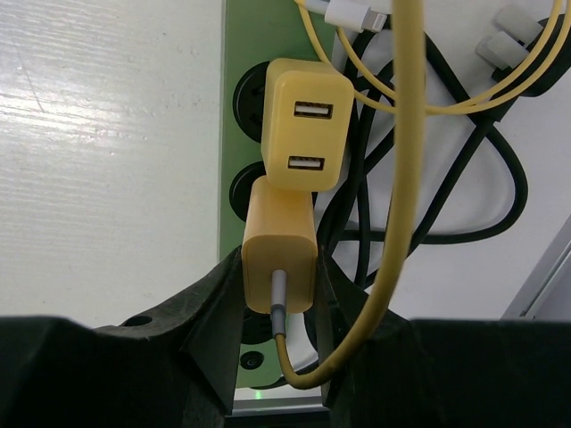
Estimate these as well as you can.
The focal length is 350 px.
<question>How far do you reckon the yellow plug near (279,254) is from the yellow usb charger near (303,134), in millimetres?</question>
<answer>44 mm</answer>
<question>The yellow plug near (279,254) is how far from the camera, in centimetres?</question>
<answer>12.8 cm</answer>
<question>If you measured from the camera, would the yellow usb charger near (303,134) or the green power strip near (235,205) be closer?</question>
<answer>the yellow usb charger</answer>
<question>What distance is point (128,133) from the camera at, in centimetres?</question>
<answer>17.7 cm</answer>
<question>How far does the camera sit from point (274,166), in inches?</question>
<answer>4.7 in</answer>
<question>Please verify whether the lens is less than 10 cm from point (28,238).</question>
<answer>no</answer>
